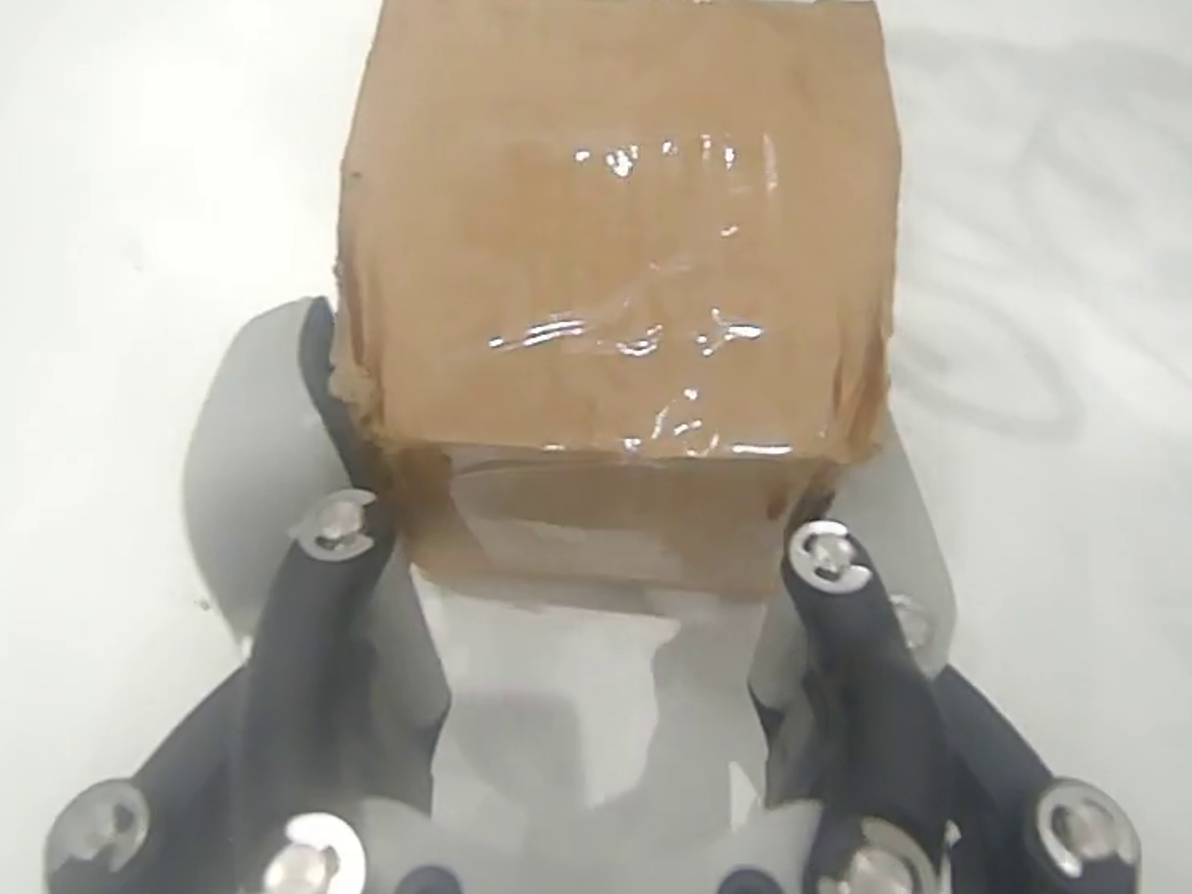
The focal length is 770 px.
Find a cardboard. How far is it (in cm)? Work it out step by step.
Position in the image: (619, 226)
Edges: (338, 274), (890, 303)
Size in pixels = √((890 − 338)² + (303 − 274)²) = 553 px
Actual size ≈ 7.2 cm
Distance from the camera = focal length × actual size ÷ size in pixels = 770 × 7.2 ÷ 553 = 10.0 cm
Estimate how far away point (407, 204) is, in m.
0.10
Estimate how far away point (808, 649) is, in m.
0.08
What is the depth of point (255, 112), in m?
0.23
